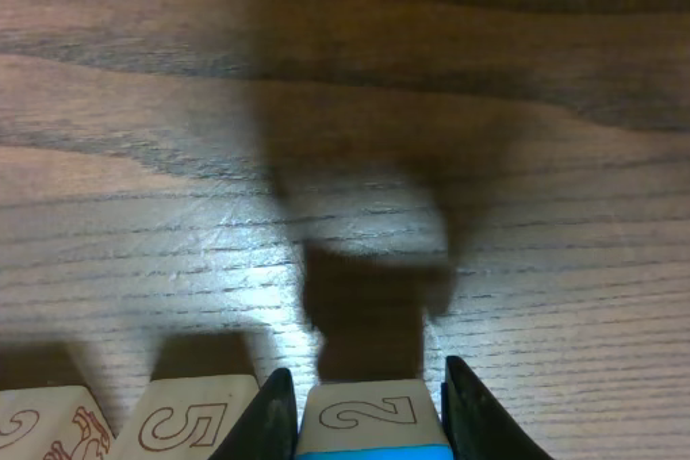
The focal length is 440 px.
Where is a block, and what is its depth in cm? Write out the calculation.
Location: (371, 441)
Edge pixels: (301, 433), (443, 433)
Size in pixels = 443 - 301 = 142 px
Actual size ≈ 2.9 cm
Distance = focal length · actual size / size in pixels = 440 · 2.9 / 142 = 9.0 cm
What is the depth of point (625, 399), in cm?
11.7
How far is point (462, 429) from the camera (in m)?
0.076
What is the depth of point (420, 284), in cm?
10.2
